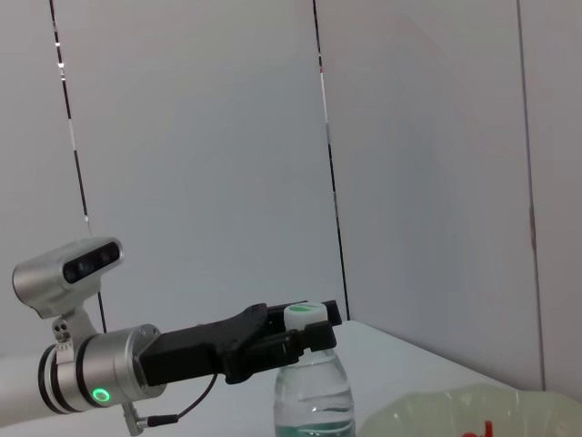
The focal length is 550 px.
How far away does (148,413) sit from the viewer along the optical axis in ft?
2.279

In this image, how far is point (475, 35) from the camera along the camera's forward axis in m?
0.639

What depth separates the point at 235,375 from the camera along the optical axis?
399mm

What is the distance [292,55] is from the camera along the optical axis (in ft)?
2.992

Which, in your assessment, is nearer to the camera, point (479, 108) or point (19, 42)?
point (479, 108)

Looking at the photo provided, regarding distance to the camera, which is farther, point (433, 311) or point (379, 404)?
point (433, 311)

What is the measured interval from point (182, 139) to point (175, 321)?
28.4 centimetres

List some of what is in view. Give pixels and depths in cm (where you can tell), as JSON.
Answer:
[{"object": "clear fruit plate", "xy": [456, 409]}, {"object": "bottle", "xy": [314, 396], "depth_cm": 39.6}]

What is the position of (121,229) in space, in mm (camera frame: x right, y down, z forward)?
(-262, 15, 826)

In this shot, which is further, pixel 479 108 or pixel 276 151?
pixel 276 151

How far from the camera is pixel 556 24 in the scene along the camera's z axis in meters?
0.547

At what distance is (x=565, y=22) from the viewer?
21.16 inches

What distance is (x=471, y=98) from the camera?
65.9cm

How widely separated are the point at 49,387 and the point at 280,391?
0.170m

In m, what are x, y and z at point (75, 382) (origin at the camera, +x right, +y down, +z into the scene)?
(-0.163, 0.119, 0.408)

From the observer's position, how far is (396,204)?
81.8 cm

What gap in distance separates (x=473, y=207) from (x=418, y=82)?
183 millimetres

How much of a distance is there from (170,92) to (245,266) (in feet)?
0.977
